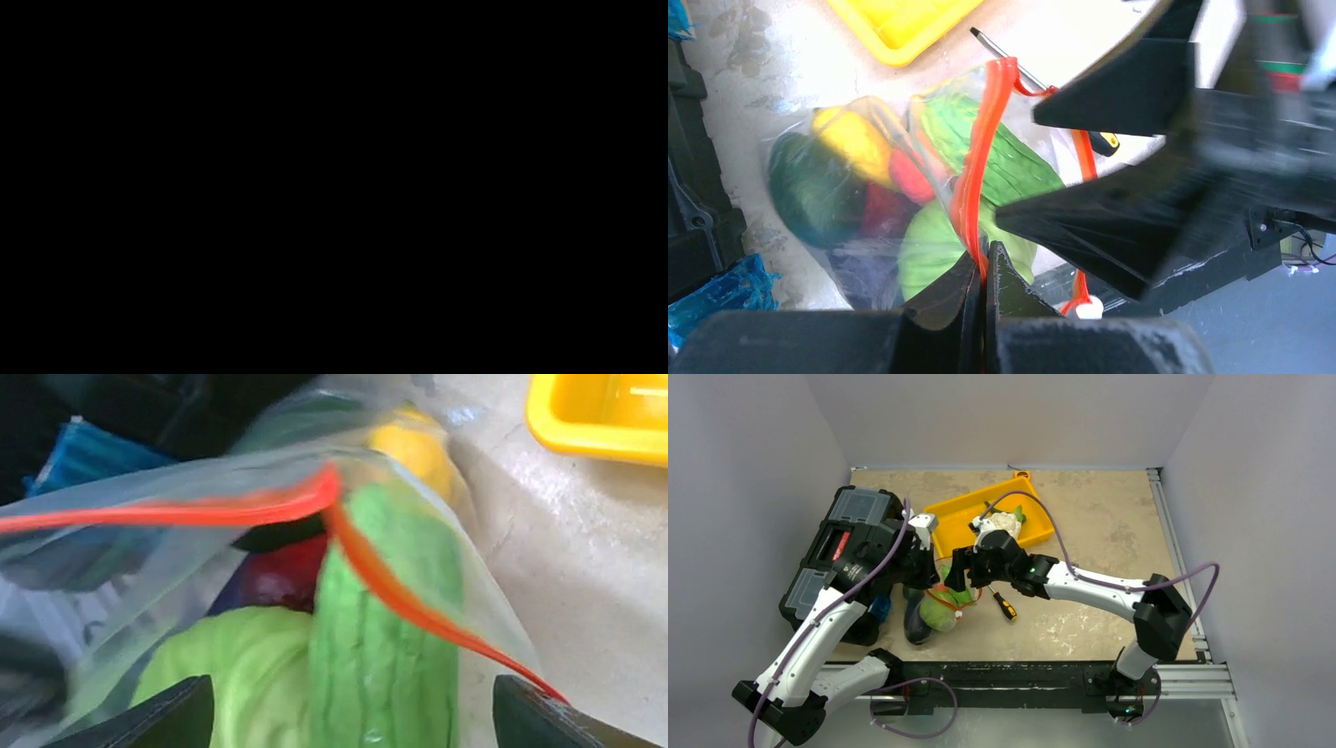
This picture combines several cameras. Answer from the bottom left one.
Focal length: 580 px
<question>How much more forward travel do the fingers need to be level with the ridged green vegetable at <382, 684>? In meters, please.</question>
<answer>0.006 meters</answer>
